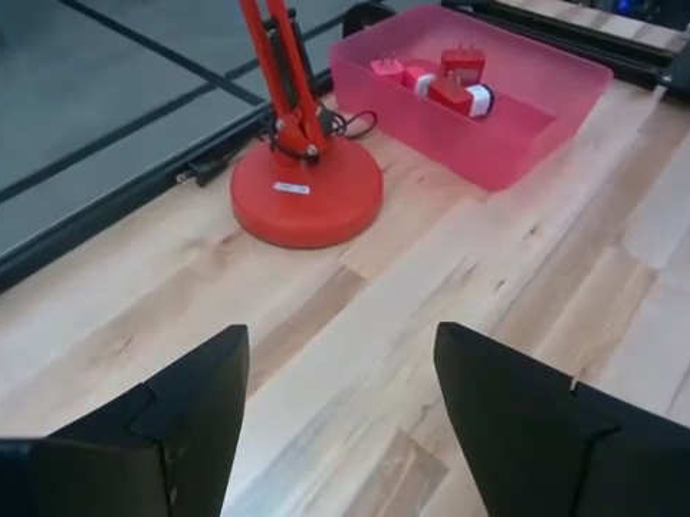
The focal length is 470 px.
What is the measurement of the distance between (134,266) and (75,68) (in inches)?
100.73

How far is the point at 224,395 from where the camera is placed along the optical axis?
3.15 inches

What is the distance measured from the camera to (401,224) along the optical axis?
454 millimetres

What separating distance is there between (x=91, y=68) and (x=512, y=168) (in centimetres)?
262.8

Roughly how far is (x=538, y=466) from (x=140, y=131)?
2269 millimetres

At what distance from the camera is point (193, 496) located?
0.065m

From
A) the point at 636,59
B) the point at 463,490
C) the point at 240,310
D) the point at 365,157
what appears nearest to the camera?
the point at 463,490

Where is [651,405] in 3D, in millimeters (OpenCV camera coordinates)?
(216, 104, 344)

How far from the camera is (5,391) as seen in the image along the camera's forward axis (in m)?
0.326

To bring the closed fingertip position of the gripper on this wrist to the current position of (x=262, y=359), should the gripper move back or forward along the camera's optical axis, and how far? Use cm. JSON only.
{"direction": "forward", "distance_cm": 24.5}

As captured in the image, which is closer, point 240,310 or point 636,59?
point 240,310

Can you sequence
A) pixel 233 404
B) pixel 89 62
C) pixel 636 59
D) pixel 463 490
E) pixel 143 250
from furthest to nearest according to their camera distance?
pixel 89 62
pixel 636 59
pixel 143 250
pixel 463 490
pixel 233 404

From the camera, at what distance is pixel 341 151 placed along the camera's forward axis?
0.480 metres

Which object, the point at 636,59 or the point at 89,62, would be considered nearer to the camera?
the point at 636,59

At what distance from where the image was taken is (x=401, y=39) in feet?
2.022

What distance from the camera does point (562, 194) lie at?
19.23 inches

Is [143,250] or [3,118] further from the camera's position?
[3,118]

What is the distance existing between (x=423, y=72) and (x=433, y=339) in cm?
35.4

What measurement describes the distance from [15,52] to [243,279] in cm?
297.9

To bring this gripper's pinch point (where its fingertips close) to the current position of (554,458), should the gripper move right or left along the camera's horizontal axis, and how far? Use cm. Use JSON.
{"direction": "right", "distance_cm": 2.8}

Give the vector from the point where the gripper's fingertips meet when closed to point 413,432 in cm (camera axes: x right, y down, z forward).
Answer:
(4.6, 10.0, 21.4)

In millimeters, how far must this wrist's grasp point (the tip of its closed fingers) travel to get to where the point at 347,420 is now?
237

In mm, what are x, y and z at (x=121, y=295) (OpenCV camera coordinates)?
(-193, 32, 387)

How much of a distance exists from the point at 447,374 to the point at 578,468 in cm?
4.0

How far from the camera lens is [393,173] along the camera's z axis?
1.652 feet

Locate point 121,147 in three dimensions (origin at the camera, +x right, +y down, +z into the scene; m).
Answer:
(-0.976, -0.487, 1.955)

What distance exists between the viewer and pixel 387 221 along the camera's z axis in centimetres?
45.5
